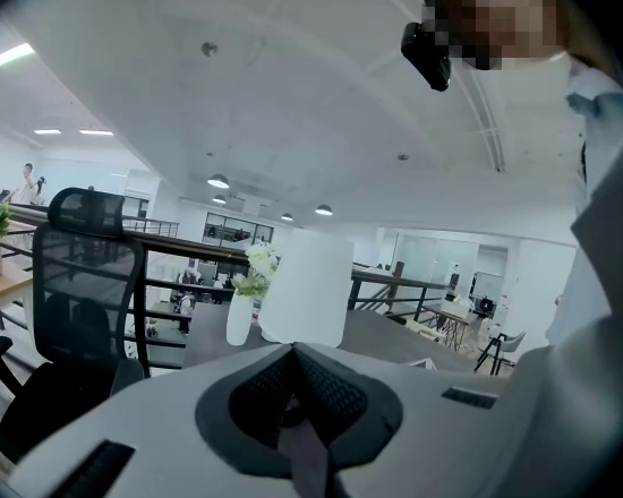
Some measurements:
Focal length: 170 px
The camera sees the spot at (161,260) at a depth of 4.1m.
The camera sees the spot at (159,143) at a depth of 2.2m.
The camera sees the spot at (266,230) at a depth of 7.3m.
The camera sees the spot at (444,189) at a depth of 3.1m.
